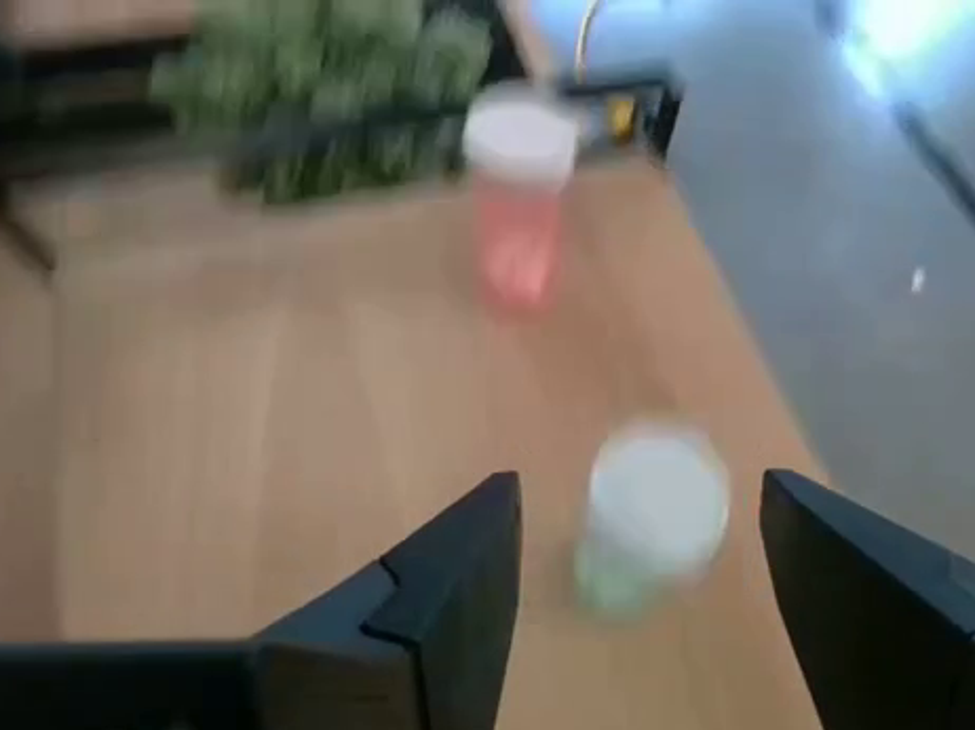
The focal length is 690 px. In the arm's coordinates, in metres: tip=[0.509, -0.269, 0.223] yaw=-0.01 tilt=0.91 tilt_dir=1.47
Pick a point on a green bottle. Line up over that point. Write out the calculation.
Green bottle: pixel (642, 517)
Going straight down, the gripper lands at: (638, 524)
Offset right in the picture ≈ 0.001 m
Offset up in the picture ≈ 0.001 m
Picture right, in the arm's axes = (cos(yaw), sin(yaw)) = (cos(-0.01), sin(-0.01)) = (1.000, -0.010)
Picture up, in the arm's axes = (-sin(yaw), cos(yaw)) = (0.010, 1.000)
Move = offset right * picture right + offset up * picture up = 0.001 * (1.000, -0.010) + 0.001 * (0.010, 1.000) = (0.001, 0.001) m
New position = tip + move = (0.509, -0.269) + (0.001, 0.001) = (0.510, -0.268) m
Distance to move = sqrt(0.001^2 + 0.001^2) = 0.001 m
Lined up to begin with (within 0.02 m)? 0.001 < 0.02, so yes
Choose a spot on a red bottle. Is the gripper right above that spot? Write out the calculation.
Red bottle: pixel (520, 201)
Going straight down, the gripper lands at: (638, 524)
Offset right in the picture ≈ -0.025 m
Offset up in the picture ≈ 0.091 m
Picture right, in the arm's axes = (cos(yaw), sin(yaw)) = (cos(-0.01), sin(-0.01)) = (1.000, -0.010)
Picture up, in the arm's axes = (-sin(yaw), cos(yaw)) = (0.010, 1.000)
Move = offset right * picture right + offset up * picture up = -0.025 * (1.000, -0.010) + 0.091 * (0.010, 1.000) = (-0.024, 0.091) m
New position = tip + move = (0.509, -0.269) + (-0.024, 0.091) = (0.485, -0.178) m
Distance to move = sqrt((-0.024)^2 + 0.091^2) = 0.094 m
Lined up (within 0.02 m)? 0.094 >= 0.02, so no
